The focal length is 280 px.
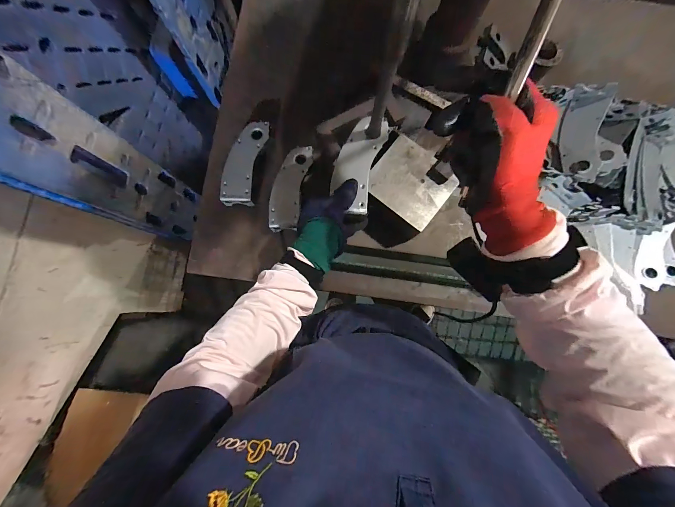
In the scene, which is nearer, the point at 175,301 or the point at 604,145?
the point at 604,145

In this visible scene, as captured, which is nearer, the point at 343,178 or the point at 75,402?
the point at 343,178

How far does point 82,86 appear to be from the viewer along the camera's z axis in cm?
58.0

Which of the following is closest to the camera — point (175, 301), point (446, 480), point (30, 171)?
point (446, 480)

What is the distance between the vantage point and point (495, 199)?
0.745 ft

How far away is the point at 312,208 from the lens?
0.411m

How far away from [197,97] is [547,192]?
0.964 m

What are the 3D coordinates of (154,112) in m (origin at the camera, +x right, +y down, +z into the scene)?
(-0.497, -0.383, 0.767)

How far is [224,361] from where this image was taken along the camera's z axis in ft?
1.049

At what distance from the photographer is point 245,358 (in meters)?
0.335

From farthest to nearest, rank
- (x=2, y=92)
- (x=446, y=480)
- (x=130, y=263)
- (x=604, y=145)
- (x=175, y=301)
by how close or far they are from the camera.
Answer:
(x=175, y=301) > (x=130, y=263) > (x=604, y=145) > (x=2, y=92) > (x=446, y=480)

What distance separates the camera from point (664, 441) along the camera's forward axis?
0.688 ft

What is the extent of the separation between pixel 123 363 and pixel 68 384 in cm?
56.7

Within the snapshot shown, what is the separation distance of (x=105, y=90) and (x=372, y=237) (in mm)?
671

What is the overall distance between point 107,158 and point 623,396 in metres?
0.774

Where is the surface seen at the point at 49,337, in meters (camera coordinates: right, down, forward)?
(-0.650, 0.190, 0.639)

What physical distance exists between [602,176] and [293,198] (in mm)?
578

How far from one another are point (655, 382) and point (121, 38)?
1.002 meters

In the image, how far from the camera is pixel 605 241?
1.735 feet

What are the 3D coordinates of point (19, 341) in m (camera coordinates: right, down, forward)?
(-0.649, 0.179, 0.577)

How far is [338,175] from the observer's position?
1.501ft

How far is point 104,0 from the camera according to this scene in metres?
0.569

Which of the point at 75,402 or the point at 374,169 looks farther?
the point at 75,402
